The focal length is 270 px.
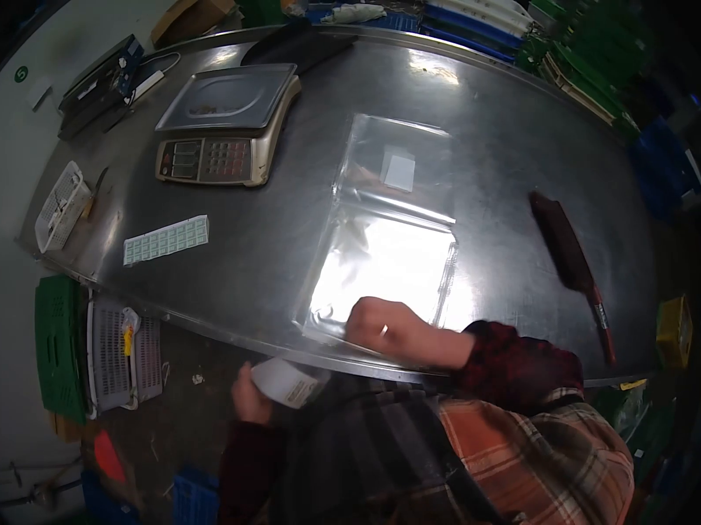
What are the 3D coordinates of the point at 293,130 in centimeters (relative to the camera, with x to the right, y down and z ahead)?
(-13.8, -33.3, 60.5)

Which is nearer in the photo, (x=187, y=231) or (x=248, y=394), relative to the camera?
(x=248, y=394)

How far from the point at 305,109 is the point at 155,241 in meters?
0.515

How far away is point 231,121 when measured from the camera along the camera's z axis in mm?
493

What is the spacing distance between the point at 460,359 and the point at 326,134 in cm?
56.1

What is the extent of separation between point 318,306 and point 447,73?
0.843 metres

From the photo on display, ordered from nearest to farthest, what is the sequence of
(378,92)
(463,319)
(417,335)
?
(417,335) → (463,319) → (378,92)

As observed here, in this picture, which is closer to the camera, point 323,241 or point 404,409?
point 404,409

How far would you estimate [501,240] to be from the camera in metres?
0.545

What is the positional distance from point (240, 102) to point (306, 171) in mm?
238

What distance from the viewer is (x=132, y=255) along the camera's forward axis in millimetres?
508

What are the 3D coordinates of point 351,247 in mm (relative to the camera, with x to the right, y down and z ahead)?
(2, -30, 532)

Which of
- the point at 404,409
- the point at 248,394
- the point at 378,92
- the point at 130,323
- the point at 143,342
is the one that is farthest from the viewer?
the point at 143,342

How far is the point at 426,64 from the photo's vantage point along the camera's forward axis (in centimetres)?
69.6

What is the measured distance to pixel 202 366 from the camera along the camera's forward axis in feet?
3.849

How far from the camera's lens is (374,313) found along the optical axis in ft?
0.921

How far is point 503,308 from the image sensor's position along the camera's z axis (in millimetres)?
503

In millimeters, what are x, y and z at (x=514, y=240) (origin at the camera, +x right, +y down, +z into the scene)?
(387, -52, 547)

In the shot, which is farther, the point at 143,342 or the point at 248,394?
the point at 143,342

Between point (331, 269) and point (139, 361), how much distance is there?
3.748 ft

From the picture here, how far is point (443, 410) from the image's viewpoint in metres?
0.234

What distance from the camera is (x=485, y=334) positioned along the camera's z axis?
294 millimetres

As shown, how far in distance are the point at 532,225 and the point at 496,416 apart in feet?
1.765
